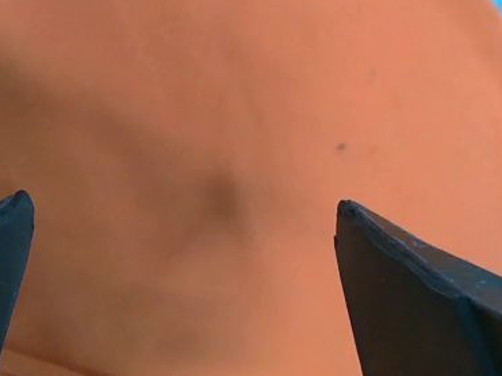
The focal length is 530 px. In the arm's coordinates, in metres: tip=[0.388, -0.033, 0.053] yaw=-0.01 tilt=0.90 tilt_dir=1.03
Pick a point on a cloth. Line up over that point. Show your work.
Cloth: pixel (199, 31)
Spot straight below the gripper: (123, 183)
Gap right in the picture ≈ 0.029 m
Gap up in the picture ≈ 0.053 m
Picture right, in the arm's axes = (cos(yaw), sin(yaw)) = (cos(-0.01), sin(-0.01)) = (1.000, -0.010)
Picture up, in the arm's axes = (-sin(yaw), cos(yaw)) = (0.010, 1.000)
Move = gap right × picture right + gap up × picture up = 0.029 × (1.000, -0.010) + 0.053 × (0.010, 1.000) = (0.030, 0.053) m
Goal = tip + move = (0.388, -0.033) + (0.030, 0.053) = (0.418, 0.020) m
Distance to move = √(0.030² + 0.053²) = 0.061 m
Lined up already (within 0.02 m)? 0.061 ≥ 0.02, so no
